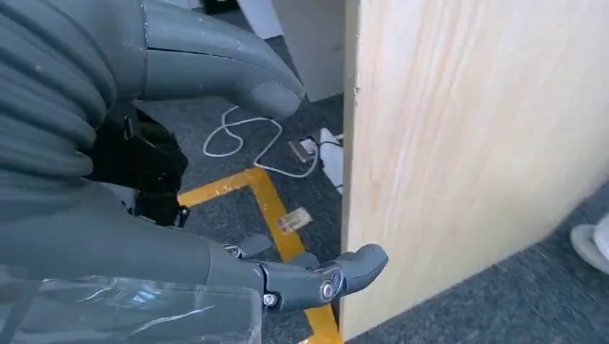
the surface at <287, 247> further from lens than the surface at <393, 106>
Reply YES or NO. YES
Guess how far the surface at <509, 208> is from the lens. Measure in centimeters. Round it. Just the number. 49
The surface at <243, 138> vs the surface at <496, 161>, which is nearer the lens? surface at <496, 161>
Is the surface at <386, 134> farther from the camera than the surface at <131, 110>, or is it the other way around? surface at <131, 110>
